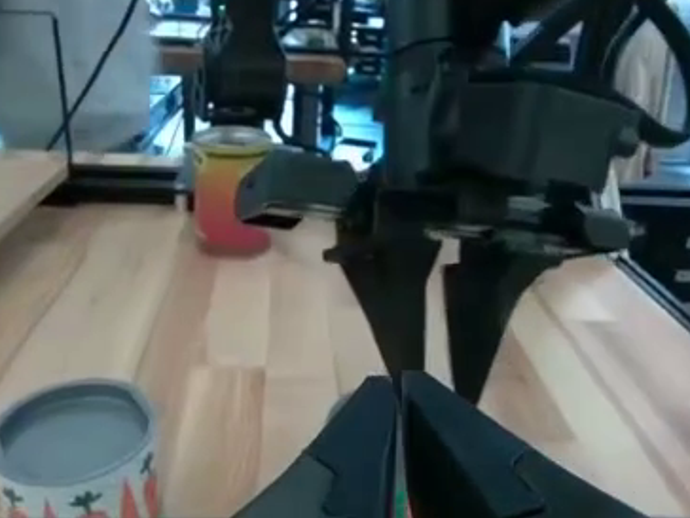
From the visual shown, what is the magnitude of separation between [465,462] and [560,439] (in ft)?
0.995

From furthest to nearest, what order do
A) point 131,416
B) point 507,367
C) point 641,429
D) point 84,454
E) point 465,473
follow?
point 507,367 > point 641,429 > point 131,416 > point 84,454 > point 465,473

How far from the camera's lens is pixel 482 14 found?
25.1cm

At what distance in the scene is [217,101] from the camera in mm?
597

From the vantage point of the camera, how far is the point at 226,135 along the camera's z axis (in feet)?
1.708

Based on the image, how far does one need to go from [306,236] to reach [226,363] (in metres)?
0.223

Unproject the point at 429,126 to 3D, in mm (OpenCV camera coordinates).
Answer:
(35, -55, 258)

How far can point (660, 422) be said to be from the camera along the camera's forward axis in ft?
1.195

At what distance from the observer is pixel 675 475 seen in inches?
12.67

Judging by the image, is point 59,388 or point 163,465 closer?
point 59,388

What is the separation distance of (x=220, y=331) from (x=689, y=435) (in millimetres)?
300

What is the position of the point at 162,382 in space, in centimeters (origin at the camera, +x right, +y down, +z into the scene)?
(-11.1, 7.5, 36.7)

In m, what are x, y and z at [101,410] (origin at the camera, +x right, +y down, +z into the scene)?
(-0.108, 0.067, 0.266)

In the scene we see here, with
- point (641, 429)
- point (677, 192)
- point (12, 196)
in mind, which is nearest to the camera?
point (641, 429)

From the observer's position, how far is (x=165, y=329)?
0.421m

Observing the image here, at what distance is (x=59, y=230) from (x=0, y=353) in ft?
0.677

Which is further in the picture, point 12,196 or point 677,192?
point 677,192

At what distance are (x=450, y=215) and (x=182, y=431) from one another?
187mm

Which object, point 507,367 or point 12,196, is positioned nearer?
point 507,367

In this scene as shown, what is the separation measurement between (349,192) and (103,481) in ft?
0.480

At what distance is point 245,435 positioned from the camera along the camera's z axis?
32.9cm

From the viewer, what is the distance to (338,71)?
187.8 centimetres

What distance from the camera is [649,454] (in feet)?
1.104
